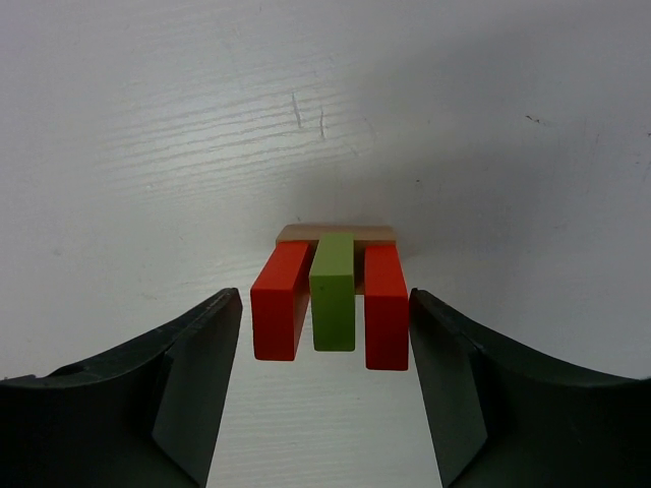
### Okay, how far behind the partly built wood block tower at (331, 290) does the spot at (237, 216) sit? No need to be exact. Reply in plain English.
The spot at (237, 216) is 68 mm farther back.

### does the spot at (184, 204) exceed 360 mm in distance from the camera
no

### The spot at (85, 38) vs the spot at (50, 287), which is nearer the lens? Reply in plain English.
The spot at (85, 38) is nearer the lens.

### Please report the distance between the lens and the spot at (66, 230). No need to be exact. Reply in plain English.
The depth is 199 mm.

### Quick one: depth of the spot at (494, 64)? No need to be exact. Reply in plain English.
About 160 mm.

